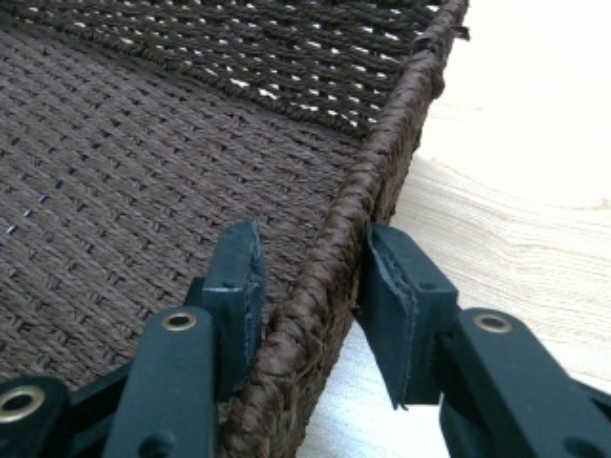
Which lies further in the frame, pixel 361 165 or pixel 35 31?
pixel 35 31

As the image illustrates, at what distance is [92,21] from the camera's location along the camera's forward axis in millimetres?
274

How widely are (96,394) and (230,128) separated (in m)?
0.204

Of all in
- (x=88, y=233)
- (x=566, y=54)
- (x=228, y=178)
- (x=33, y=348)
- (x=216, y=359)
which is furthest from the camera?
(x=566, y=54)

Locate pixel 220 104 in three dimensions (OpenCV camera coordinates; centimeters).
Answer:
(-5.3, -7.8, 25.6)

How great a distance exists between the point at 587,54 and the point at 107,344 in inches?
14.78

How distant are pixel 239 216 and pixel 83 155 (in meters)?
0.102

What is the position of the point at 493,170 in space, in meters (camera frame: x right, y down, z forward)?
(0.112, -0.035, 0.257)

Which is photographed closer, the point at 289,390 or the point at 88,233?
the point at 289,390

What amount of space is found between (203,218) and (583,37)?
32.6cm

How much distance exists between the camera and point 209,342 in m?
0.063

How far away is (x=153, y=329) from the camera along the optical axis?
66 mm

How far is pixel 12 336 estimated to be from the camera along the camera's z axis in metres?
0.173

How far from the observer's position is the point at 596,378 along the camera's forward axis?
191 mm

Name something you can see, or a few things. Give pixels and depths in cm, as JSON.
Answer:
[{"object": "basket", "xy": [405, 124], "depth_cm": 11.6}]

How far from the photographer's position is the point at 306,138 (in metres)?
0.244

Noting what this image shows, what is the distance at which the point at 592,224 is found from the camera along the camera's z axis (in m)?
0.237

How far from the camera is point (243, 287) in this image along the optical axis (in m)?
0.074
